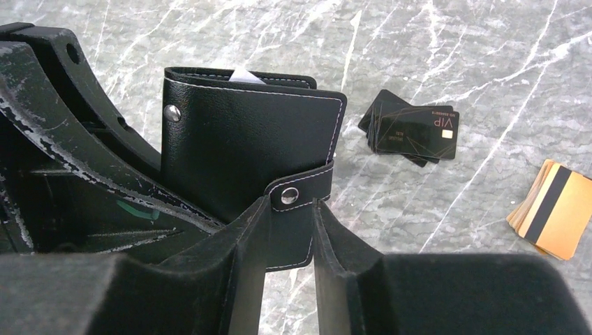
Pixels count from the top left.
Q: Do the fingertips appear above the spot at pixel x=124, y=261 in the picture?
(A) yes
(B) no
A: A
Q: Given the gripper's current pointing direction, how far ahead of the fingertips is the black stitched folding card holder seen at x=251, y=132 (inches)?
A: 0.5 inches
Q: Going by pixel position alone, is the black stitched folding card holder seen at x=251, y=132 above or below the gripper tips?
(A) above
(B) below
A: A
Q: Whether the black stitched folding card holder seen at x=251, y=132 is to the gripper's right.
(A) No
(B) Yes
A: A
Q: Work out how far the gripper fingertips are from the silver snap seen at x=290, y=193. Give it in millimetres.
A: 5 millimetres
